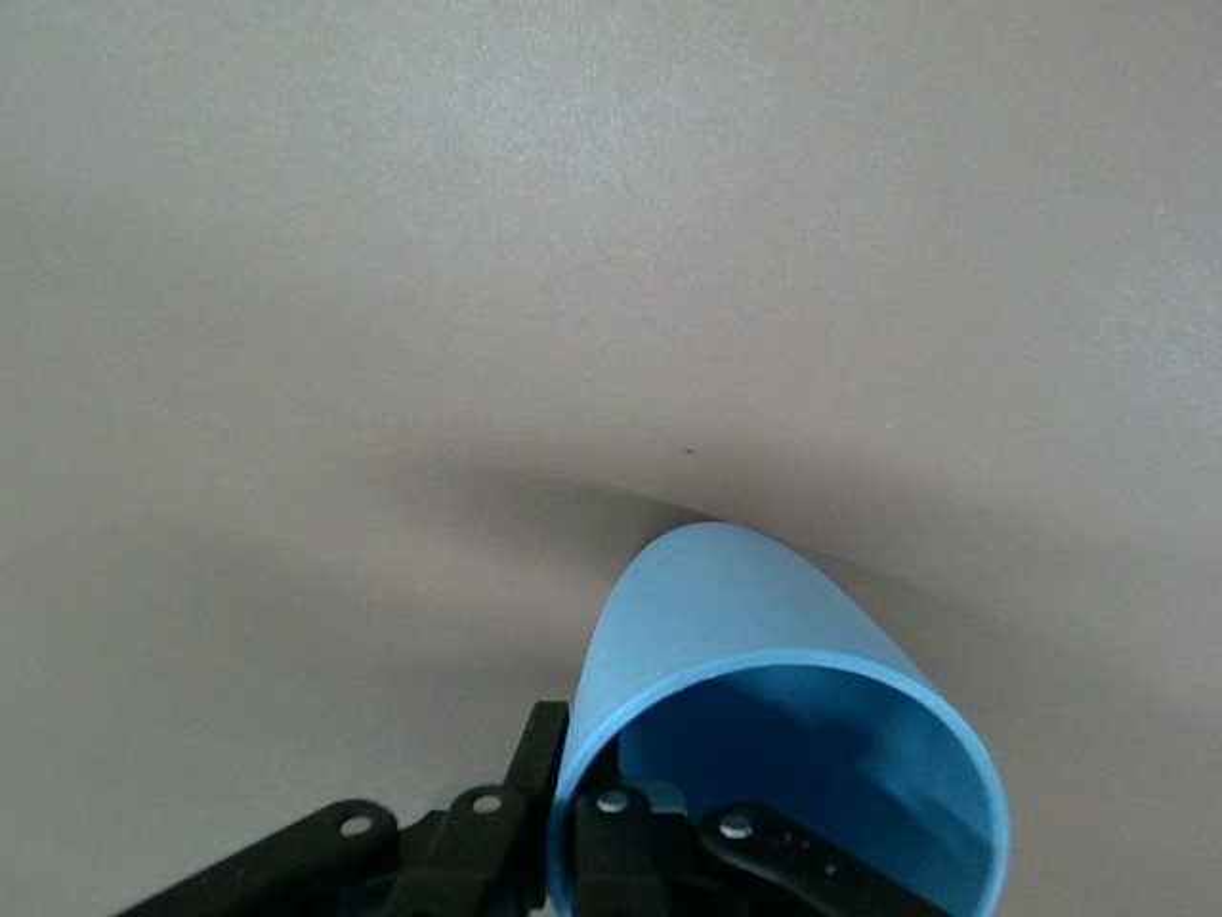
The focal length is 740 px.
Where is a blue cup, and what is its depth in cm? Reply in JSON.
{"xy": [745, 686], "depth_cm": 20.7}
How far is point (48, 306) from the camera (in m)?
0.211
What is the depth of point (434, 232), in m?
0.201
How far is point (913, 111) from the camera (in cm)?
18.9
